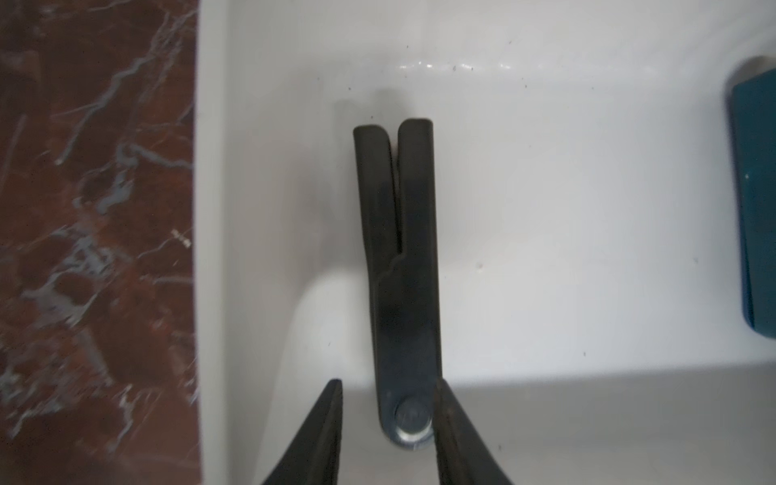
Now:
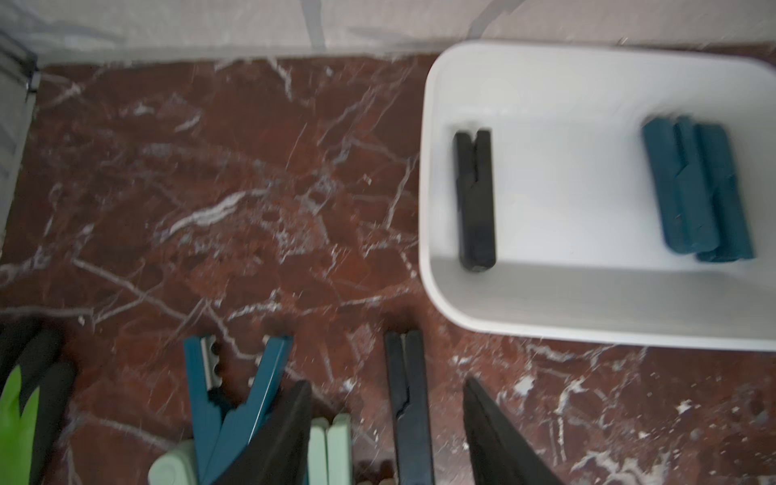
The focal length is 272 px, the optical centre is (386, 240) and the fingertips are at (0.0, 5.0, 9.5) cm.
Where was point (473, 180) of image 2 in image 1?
[394, 255]
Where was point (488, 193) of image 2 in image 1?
[425, 274]
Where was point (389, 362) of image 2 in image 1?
out of view
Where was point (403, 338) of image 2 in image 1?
out of view
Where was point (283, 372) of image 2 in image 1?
out of view
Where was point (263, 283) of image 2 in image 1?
out of view
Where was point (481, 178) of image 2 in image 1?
[408, 249]
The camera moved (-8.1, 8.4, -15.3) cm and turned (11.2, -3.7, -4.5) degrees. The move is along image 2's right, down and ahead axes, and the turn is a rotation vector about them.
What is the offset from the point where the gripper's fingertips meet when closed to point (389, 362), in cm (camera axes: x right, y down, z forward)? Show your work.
In image 1: out of view, so can't triangulate
Depth ~ 24.9 cm
Right of the camera ~ 0.2 cm
Down from the camera ~ 10.4 cm
Offset = (right, down, depth) - fingertips = (0.2, 10.4, 24.9) - (0.0, 5.0, 9.5) = (0.2, 5.4, 15.4) cm
Would closing now pinch that exact spot? no
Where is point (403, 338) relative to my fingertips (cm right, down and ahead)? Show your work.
In image 1: out of view, so can't triangulate
Depth ~ 26.6 cm
Right of the camera ~ 1.6 cm
Down from the camera ~ 8.9 cm
Offset = (right, down, depth) - fingertips = (1.6, 8.9, 26.6) - (0.0, 5.0, 9.5) = (1.6, 3.9, 17.1) cm
Would closing now pinch that exact spot? no
